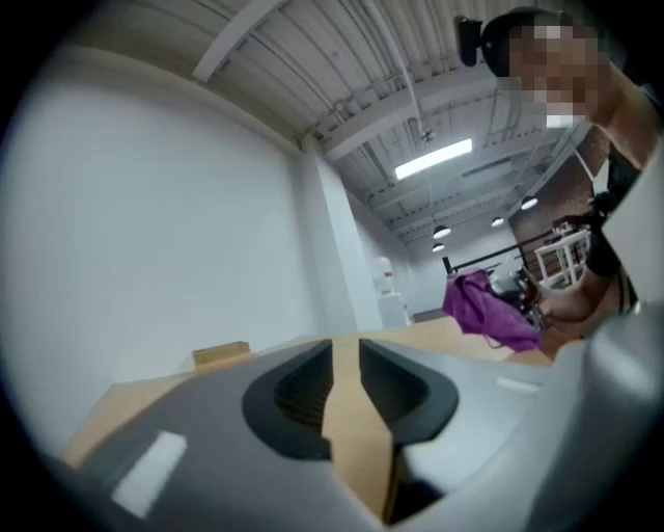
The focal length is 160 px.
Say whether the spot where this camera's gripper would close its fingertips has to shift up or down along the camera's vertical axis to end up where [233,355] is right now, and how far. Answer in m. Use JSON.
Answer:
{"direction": "down", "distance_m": 0.295}

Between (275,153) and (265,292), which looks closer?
(265,292)

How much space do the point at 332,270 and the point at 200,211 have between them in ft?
3.01

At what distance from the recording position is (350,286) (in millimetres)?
1141

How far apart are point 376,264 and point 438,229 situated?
2901 millimetres

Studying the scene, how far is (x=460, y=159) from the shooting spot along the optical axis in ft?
7.30

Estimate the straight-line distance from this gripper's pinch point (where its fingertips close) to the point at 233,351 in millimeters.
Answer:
629

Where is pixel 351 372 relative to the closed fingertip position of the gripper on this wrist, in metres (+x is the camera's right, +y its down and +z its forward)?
(0.015, 0.207, 0.224)

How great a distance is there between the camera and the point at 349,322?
3.540 feet

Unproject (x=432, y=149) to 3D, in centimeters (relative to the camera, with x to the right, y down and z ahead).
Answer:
(147.1, -188.1, 198.5)

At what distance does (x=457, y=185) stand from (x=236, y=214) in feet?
14.32

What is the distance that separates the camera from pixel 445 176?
94.87 inches

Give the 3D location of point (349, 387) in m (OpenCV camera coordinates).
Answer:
(0.015, 0.248, 0.270)

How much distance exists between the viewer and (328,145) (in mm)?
1560

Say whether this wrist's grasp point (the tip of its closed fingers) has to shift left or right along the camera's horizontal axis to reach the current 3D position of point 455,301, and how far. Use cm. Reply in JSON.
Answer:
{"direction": "right", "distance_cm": 12.0}

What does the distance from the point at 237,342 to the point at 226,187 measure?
2.838ft

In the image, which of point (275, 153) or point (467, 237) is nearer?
point (275, 153)

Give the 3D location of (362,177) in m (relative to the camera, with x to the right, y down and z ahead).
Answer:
(0.364, -1.510, 2.475)

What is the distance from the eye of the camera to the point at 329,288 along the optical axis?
1.19 m

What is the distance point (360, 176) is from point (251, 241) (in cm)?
227.1

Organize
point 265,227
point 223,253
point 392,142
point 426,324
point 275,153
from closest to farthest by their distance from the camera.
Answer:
point 426,324 < point 223,253 < point 265,227 < point 275,153 < point 392,142

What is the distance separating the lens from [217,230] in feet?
2.24

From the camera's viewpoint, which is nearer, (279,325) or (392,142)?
(279,325)

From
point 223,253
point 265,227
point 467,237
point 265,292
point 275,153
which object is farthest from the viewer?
point 467,237

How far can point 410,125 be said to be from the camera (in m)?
1.56

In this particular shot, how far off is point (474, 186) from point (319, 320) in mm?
4493

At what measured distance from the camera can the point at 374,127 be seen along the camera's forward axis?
1330 mm
